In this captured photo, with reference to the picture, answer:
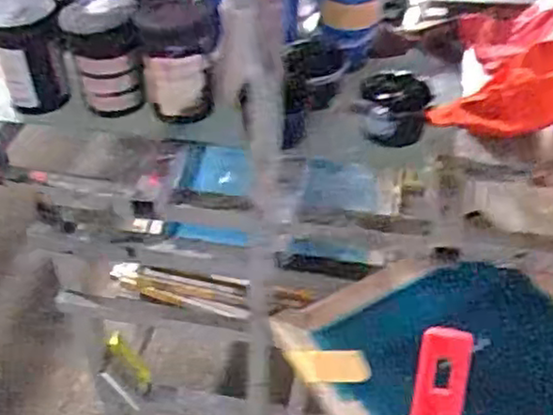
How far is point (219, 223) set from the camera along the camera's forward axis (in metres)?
1.078

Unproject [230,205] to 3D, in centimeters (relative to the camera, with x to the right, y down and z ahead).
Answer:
(-6.9, -0.3, 107.0)

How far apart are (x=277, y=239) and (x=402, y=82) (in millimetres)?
297

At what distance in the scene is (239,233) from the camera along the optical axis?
107.1 centimetres

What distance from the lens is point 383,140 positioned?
1.045m

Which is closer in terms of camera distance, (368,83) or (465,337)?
(465,337)

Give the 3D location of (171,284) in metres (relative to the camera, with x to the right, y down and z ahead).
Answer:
(-0.224, 0.165, 1.512)

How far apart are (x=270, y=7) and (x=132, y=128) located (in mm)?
275

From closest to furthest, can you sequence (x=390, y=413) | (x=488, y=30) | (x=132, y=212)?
(x=390, y=413) → (x=132, y=212) → (x=488, y=30)

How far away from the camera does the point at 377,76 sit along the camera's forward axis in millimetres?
1085

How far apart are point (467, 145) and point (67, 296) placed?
760 mm

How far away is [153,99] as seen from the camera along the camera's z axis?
3.484 feet

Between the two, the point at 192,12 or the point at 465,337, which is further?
the point at 192,12

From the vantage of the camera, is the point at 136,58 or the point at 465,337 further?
the point at 136,58

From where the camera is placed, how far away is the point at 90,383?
1659mm

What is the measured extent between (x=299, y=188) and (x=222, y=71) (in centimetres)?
20.4

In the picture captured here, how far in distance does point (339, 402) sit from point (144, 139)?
490 mm

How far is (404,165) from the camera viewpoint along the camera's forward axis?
102.9 centimetres

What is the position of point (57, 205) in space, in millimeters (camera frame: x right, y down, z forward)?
(-351, -4, 1140)

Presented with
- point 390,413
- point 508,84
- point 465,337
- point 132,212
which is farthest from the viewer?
point 132,212

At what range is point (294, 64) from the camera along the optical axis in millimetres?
1149

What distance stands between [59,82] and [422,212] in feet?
1.901

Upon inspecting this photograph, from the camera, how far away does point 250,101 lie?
1.044m
